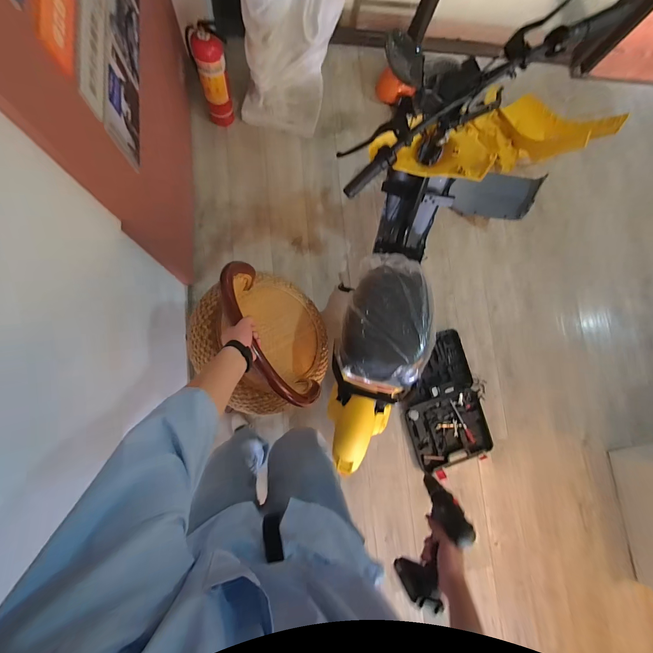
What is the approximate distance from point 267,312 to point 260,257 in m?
0.625

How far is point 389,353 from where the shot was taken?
812 millimetres

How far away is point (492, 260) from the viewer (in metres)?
1.811

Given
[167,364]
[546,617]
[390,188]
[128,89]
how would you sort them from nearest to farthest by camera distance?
1. [128,89]
2. [167,364]
3. [390,188]
4. [546,617]

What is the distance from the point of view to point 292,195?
1.608m

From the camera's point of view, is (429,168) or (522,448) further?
(522,448)

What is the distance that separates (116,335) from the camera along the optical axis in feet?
2.458

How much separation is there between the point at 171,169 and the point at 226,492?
1324 millimetres

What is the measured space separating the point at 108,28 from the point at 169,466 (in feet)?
3.389

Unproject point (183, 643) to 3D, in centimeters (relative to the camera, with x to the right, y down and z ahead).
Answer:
(-10.0, 22.2, 20.9)

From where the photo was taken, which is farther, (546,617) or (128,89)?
(546,617)

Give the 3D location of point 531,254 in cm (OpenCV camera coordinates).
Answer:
(127.7, -44.9, 187.4)

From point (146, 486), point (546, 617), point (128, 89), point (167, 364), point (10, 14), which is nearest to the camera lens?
point (146, 486)

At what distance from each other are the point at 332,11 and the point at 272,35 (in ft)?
0.866

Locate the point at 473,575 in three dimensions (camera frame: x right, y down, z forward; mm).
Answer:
(748, 1270, 1529)

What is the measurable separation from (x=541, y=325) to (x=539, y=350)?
15.9cm

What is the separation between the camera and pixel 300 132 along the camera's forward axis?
5.488 feet

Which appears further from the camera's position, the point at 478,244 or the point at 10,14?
the point at 478,244

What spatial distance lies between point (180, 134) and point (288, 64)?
2.083 ft

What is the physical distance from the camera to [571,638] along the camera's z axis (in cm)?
154.8

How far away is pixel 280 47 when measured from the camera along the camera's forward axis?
130.6 centimetres

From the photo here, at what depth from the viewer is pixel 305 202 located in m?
1.627

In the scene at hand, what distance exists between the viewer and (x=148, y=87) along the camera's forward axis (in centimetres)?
113.8
